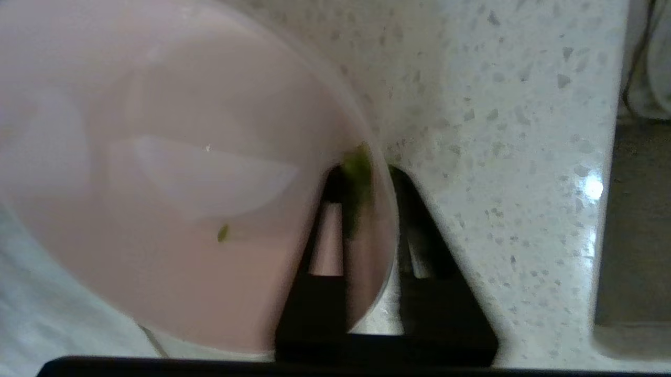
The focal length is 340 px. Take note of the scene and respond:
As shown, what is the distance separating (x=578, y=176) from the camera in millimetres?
119

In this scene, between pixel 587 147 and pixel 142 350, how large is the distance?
26.8cm

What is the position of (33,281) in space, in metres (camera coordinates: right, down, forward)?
(-0.182, 0.056, 0.201)

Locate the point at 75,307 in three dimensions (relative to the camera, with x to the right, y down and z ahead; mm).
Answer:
(-165, 75, 210)

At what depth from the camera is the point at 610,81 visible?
10.4 cm

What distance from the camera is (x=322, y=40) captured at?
11.7 centimetres

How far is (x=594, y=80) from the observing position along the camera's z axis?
0.105 metres

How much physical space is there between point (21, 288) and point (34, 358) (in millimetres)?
76

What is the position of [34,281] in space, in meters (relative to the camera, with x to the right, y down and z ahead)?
(-0.182, 0.056, 0.200)

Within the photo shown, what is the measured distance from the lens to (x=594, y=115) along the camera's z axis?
10.9 centimetres

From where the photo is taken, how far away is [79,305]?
8.24 inches

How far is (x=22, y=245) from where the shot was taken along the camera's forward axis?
7.34 inches

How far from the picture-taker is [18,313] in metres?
0.216

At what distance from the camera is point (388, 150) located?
5.14 inches
